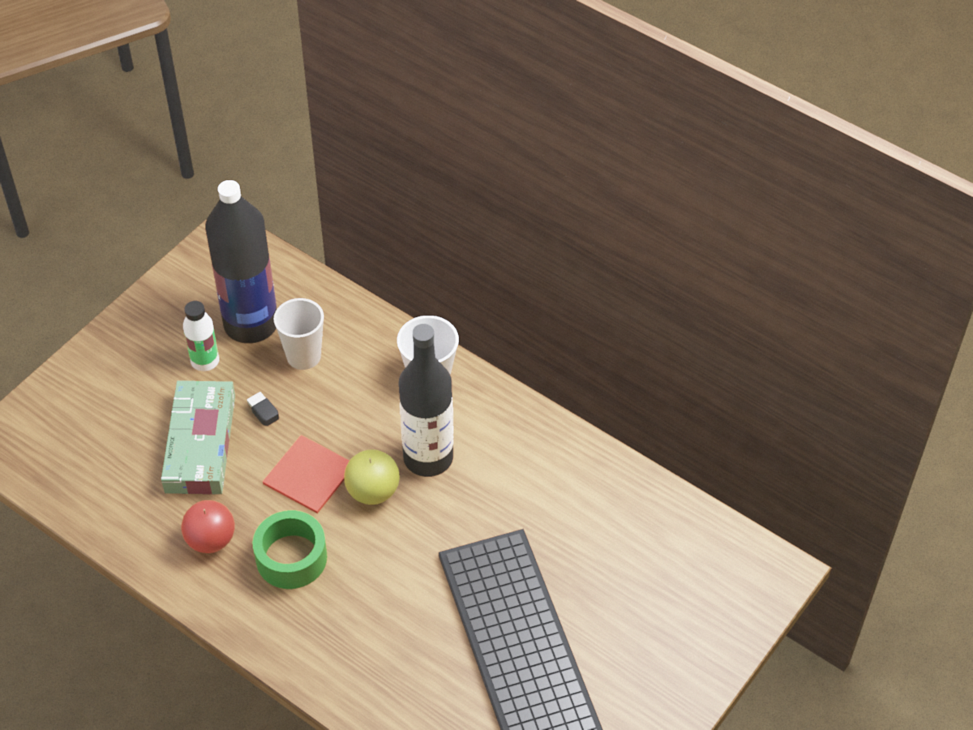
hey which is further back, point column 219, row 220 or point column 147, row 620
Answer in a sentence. Of point column 219, row 220 and point column 147, row 620, the one sitting further away is point column 147, row 620.
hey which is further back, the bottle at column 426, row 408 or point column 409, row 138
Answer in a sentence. Of the bottle at column 426, row 408 and point column 409, row 138, the one sitting further away is point column 409, row 138.
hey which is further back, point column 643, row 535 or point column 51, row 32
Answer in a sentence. Of point column 643, row 535 and point column 51, row 32, the one sitting further away is point column 51, row 32.
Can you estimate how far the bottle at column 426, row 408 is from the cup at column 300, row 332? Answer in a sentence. The Euclidean distance from the cup at column 300, row 332 to the bottle at column 426, row 408 measures 1 foot.
